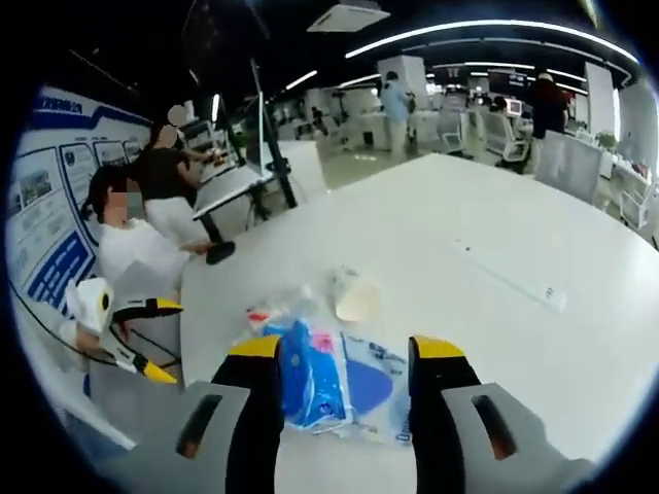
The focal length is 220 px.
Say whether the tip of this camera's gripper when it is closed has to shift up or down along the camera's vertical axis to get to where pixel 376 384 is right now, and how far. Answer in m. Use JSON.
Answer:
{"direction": "down", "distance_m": 0.117}

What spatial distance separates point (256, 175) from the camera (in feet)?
1.97

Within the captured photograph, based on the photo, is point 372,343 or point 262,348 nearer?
point 262,348

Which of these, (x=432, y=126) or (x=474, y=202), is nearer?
(x=474, y=202)

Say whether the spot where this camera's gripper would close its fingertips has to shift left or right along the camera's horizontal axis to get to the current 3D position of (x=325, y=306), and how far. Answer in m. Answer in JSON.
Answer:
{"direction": "left", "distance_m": 0.038}

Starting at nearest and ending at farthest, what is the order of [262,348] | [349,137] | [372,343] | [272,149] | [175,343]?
[262,348] → [372,343] → [175,343] → [272,149] → [349,137]

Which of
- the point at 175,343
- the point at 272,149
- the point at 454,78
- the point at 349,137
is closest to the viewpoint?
the point at 175,343

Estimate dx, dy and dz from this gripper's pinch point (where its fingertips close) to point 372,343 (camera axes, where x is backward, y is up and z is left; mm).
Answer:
(-143, -83, -30)

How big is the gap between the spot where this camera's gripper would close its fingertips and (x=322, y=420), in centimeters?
13.4

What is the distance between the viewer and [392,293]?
352mm

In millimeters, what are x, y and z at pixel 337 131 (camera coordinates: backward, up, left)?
(-4435, 2445, 101)

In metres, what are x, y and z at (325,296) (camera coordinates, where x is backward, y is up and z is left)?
(-0.377, -0.100, 0.028)

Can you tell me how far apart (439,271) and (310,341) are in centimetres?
25.5

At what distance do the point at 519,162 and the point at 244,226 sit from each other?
3258mm

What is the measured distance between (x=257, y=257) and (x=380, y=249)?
0.30 m

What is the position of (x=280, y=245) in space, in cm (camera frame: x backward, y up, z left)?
(-54.4, -1.2, 15.6)

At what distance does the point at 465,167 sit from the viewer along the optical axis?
0.77 metres

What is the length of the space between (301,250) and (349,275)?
0.701ft

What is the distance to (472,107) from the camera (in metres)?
2.38

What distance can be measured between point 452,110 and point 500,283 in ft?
10.80

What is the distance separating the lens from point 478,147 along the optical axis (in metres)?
2.67

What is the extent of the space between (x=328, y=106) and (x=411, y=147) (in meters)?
2.22

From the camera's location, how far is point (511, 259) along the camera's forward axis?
337 millimetres

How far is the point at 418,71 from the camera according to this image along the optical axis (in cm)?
332.6

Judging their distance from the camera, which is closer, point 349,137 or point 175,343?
point 175,343

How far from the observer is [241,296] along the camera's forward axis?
41.2cm

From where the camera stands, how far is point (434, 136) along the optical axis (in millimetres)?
2915
